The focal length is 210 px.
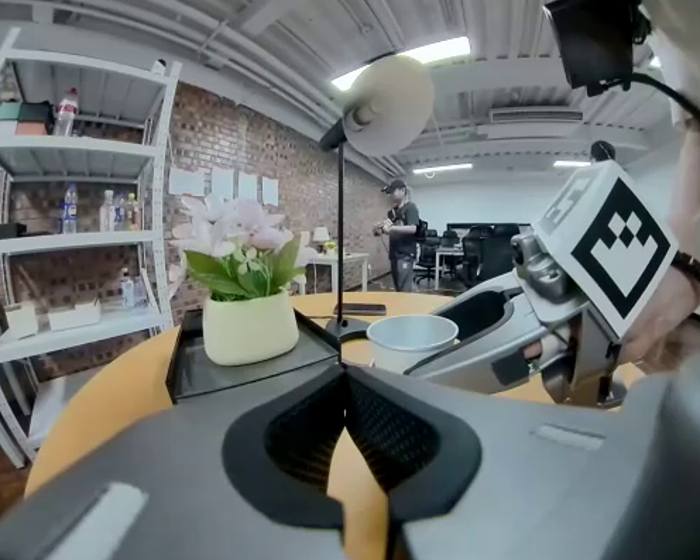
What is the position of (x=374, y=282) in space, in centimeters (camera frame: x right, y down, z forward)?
(50.4, 6.1, 433.6)

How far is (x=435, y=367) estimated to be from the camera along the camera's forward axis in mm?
125

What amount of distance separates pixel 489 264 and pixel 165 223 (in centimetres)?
315.5

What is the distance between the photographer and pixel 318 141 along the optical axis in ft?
8.384

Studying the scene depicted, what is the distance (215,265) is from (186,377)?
0.132 meters

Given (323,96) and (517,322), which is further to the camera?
(323,96)

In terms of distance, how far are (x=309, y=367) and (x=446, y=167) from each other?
4.523 meters

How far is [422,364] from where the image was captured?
134 mm

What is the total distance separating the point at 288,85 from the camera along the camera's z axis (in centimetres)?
154.8

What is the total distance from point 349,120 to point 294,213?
222.3 cm

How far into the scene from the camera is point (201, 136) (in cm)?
128.8

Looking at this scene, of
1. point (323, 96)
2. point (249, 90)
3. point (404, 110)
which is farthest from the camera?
point (323, 96)

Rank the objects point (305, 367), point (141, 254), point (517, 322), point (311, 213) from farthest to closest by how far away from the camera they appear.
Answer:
point (311, 213) > point (141, 254) > point (305, 367) > point (517, 322)

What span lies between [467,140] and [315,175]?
102.16 inches

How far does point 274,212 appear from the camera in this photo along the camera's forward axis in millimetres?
2097

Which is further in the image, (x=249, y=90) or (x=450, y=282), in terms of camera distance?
(x=450, y=282)

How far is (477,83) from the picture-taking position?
154.1 centimetres

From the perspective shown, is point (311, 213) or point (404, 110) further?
point (311, 213)

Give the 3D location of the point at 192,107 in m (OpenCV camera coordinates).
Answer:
(-1.277, -1.392, 1.150)

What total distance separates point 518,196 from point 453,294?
2.772 meters

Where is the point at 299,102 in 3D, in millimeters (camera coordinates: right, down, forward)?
(-533, -1948, 1841)

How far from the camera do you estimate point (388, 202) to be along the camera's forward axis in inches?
197.32

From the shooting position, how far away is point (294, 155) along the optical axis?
2231mm
